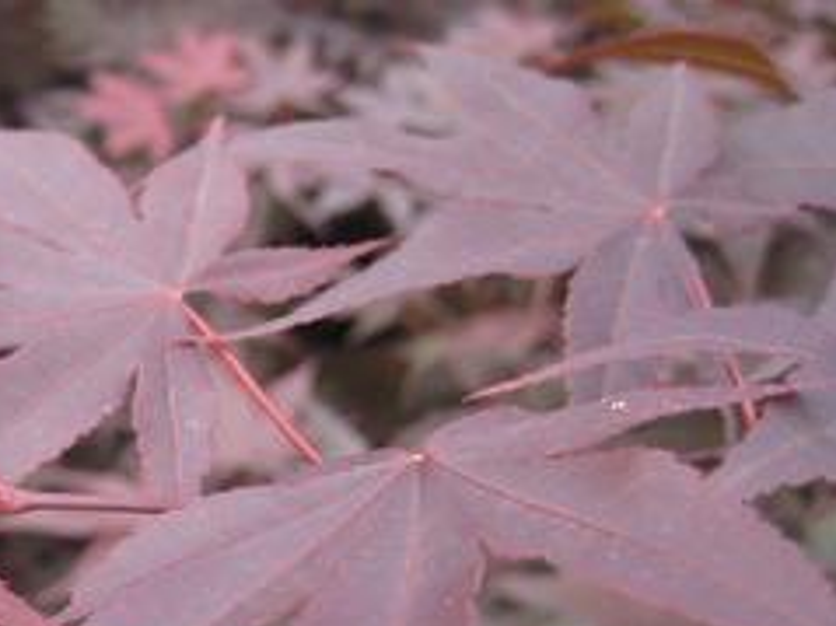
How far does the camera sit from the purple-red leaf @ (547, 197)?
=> ~37.4 cm
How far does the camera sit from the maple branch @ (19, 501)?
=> ~31.4 cm
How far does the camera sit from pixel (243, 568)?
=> ~29.9 cm
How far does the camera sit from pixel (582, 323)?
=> ~35.7 cm
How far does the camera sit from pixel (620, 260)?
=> ~36.4 cm
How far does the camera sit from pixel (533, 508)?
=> ~29.9 cm
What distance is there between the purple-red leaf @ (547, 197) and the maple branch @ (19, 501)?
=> ~10.0 cm
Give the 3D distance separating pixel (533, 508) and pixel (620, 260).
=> ~7.6 cm
